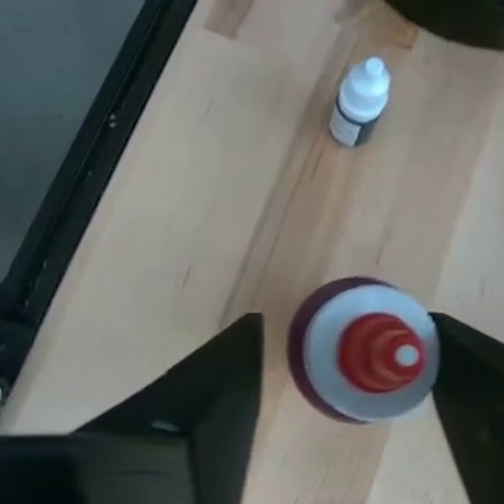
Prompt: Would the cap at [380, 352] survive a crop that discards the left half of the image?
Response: Yes

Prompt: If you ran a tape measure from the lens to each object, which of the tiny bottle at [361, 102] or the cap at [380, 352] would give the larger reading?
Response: The tiny bottle

